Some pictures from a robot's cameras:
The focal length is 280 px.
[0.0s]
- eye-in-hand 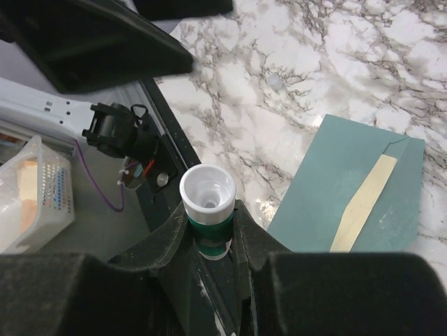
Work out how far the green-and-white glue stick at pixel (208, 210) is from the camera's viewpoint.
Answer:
95 millimetres.
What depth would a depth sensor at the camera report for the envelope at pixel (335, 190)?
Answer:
360 millimetres.
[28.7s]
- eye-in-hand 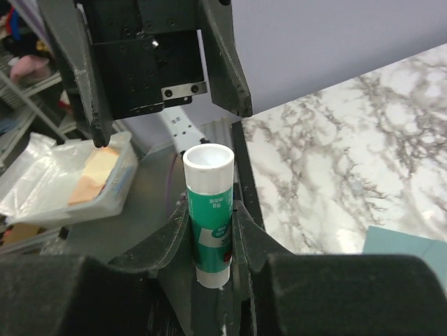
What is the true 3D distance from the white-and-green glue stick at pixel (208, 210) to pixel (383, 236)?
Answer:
446 millimetres.
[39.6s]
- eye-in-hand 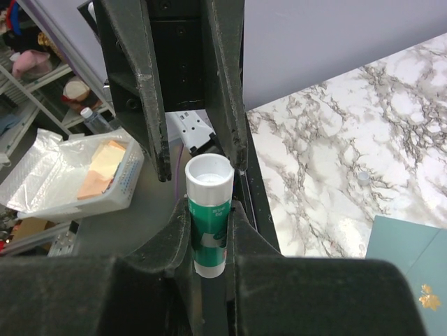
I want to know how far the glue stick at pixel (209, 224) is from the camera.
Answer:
116 millimetres.
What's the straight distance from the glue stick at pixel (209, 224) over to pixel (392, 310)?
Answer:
90 millimetres.
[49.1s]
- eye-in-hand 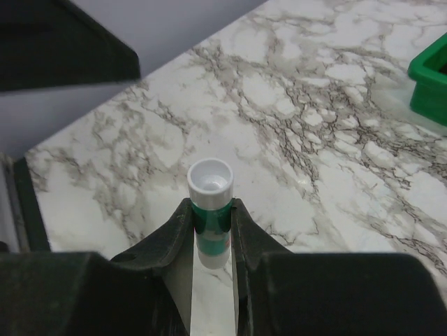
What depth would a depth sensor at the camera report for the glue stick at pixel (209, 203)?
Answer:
114 millimetres.
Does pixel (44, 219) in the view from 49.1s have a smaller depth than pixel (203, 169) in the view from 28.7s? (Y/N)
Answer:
N.
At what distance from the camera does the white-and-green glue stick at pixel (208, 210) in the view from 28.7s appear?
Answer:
109 millimetres.
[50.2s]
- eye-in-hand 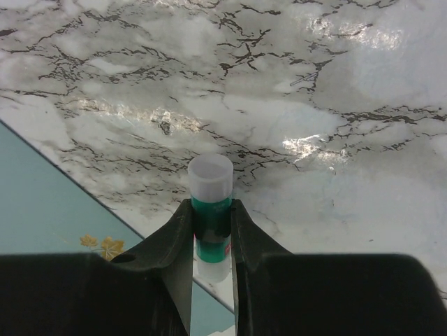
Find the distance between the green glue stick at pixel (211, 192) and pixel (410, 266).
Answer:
86 millimetres.
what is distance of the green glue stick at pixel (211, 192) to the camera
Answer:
114 millimetres.
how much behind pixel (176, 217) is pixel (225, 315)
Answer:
88 millimetres.
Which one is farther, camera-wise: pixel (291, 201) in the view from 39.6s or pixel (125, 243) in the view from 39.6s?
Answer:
Pixel (125, 243) in the view from 39.6s.
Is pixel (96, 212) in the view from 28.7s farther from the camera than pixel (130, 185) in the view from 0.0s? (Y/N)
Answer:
Y.
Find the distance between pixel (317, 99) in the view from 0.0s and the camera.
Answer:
410 millimetres.
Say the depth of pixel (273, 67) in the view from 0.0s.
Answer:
473 millimetres.
